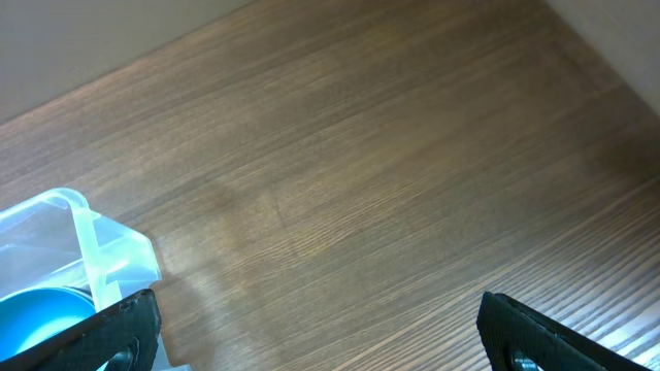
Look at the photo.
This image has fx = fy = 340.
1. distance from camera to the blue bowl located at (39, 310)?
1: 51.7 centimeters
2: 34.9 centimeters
2: 34.9 centimeters
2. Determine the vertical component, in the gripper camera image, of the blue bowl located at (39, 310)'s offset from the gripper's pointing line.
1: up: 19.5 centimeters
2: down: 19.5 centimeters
2: down: 19.5 centimeters
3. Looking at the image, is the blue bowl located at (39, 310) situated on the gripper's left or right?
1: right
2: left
2: left
